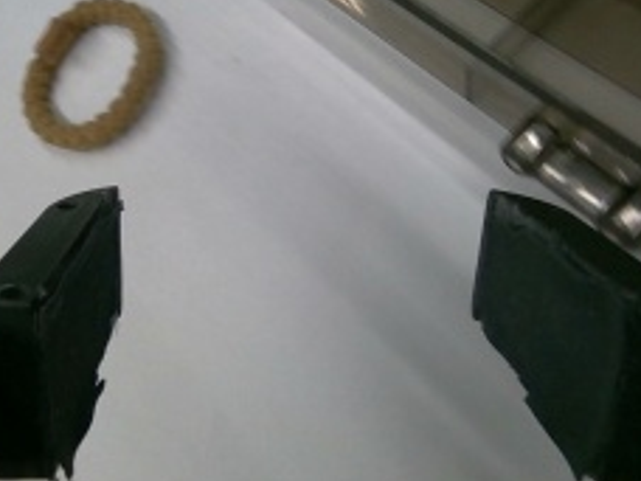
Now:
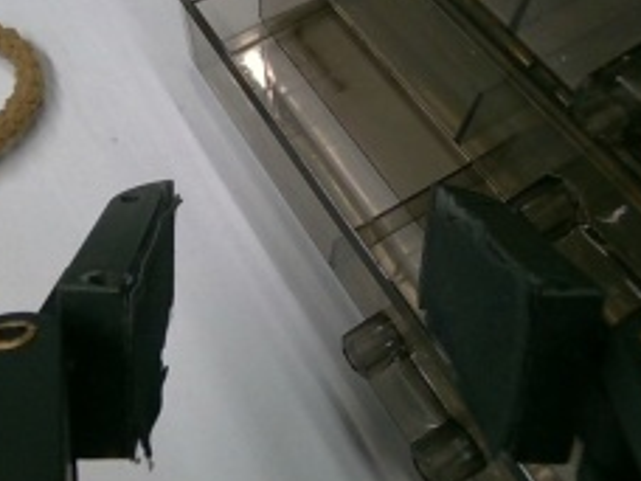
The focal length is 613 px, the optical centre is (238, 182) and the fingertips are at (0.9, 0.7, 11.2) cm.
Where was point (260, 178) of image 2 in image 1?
[379, 49]
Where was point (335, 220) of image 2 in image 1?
[463, 50]
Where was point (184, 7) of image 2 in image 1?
out of view
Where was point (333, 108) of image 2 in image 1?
out of view
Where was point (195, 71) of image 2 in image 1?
out of view
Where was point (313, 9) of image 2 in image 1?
out of view
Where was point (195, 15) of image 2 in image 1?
out of view
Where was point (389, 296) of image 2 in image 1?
[535, 94]
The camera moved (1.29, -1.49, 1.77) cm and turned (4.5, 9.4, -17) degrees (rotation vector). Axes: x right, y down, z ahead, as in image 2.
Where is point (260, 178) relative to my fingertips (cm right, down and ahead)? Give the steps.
Match in image 1: (379, 49)
Lens distortion: small
Corrected for the turn = (379, 49) rotated by (-4.5, -9.4, 17) degrees = (301, 132)
Disparity in y = 132 - 178 = -46 px
Pixels from centre = 132 - 182 = -50 px
Depth = (focal length × move down - pixels from centre × move ahead) / disparity = (613 × (-1.49) - (-50) × 1.77) / (-46) = (-913.37 - (-88.5)) / (-46) = -824.87 / (-46) = 17.9 cm
Right of the camera = (x - centre x) × depth / focal length = (260 - 238) × 17.9 / 613 = 0.6 cm
Down from the camera = (y - centre y) × depth / focal length = (178 - 182) × 17.9 / 613 = -0.1 cm
From the fingertips = (right, down, depth) - fingertips = (0.6, -0.1, 17.9) - (0.9, 0.7, 11.2) = (-0.3, -0.8, 6.7) cm
Between the fingers? no
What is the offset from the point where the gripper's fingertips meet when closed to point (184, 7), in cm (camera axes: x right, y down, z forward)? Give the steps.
Match in image 1: out of view, so can't triangulate
Estimated depth ≈ 17.4 cm
Right of the camera = (x - centre x) × depth / focal length = (184 - 238) × 17.4 / 613 = -1.5 cm
Down from the camera = (y - centre y) × depth / focal length = (7 - 182) × 17.4 / 613 = -5.0 cm
From the fingertips = (right, down, depth) - fingertips = (-1.5, -5.0, 17.4) - (0.9, 0.7, 11.2) = (-2.4, -5.7, 6.2) cm
Between the fingers? no
